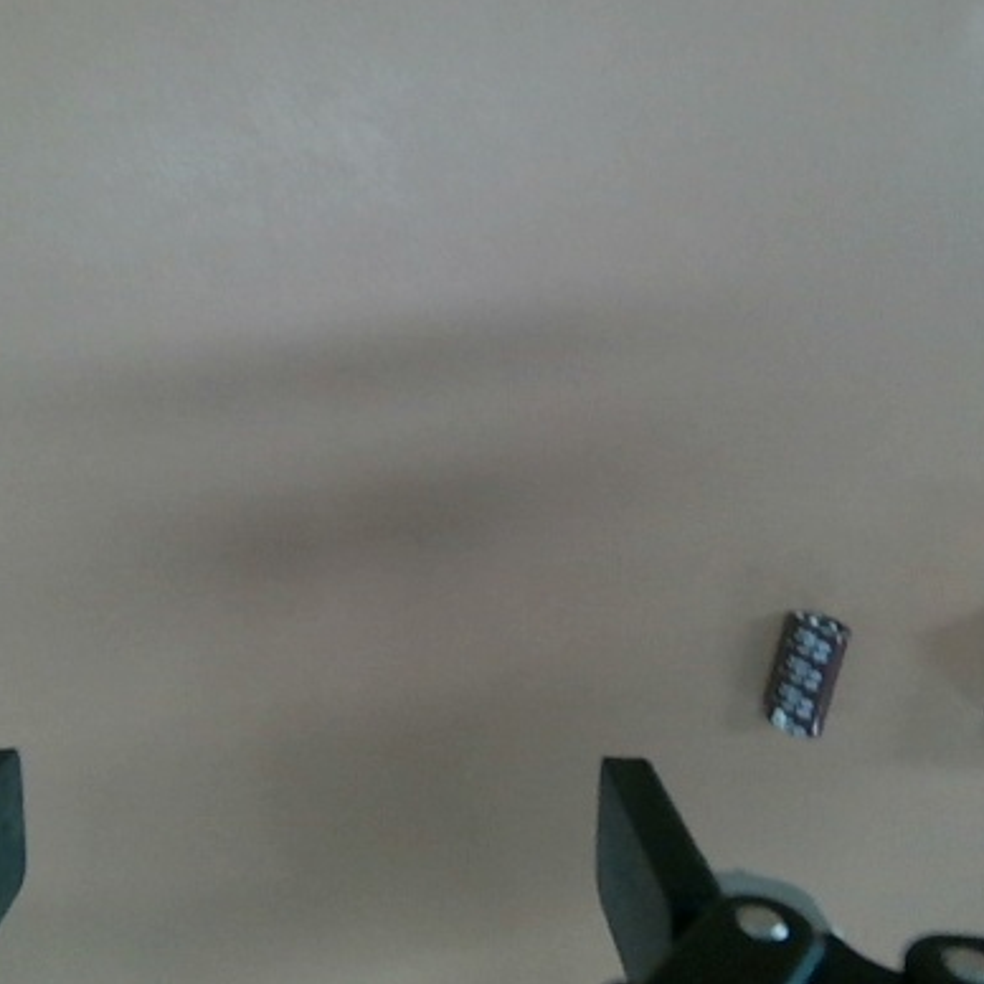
Laterally, the small ribbed block at [807, 673] lies away from the gripper tips by 9.5 inches to the right.
The axial distance from the jaws to the small ribbed block at [807, 673] is 13.6 inches.
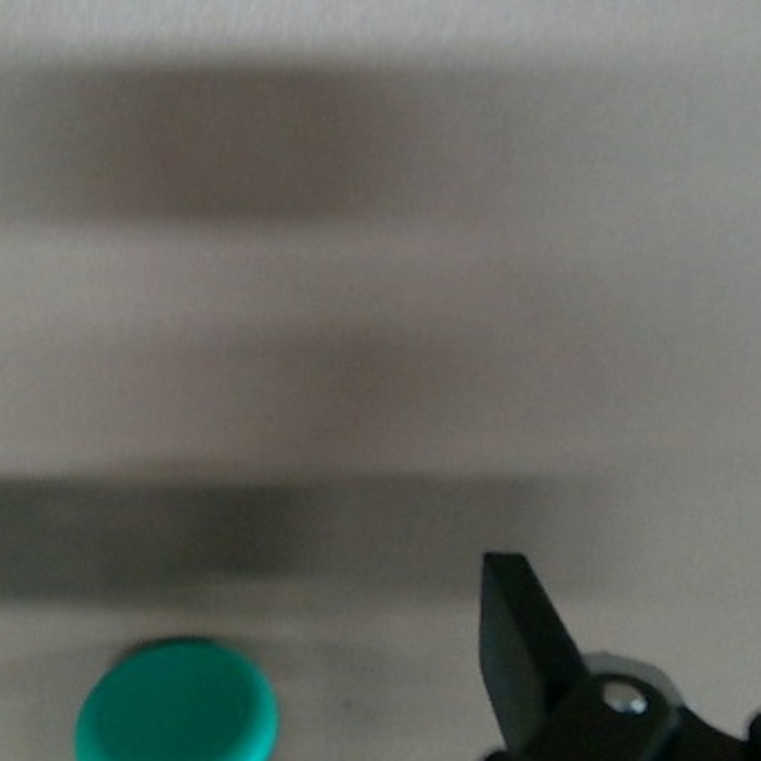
Laterally, the green cap at [171, 724] lies away from the gripper tips by 0.5 inches to the left.
